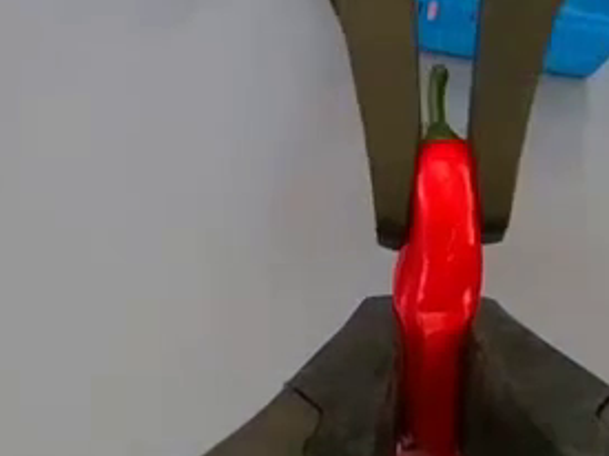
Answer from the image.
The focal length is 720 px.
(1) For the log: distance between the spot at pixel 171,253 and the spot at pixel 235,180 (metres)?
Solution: 0.049 metres.
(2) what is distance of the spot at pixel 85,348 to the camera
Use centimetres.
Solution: 30.9 centimetres.
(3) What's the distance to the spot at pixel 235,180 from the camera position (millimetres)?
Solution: 353 millimetres.
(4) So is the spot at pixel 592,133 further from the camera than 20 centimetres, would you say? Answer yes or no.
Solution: Yes.
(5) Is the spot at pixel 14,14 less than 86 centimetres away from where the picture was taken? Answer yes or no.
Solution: Yes.
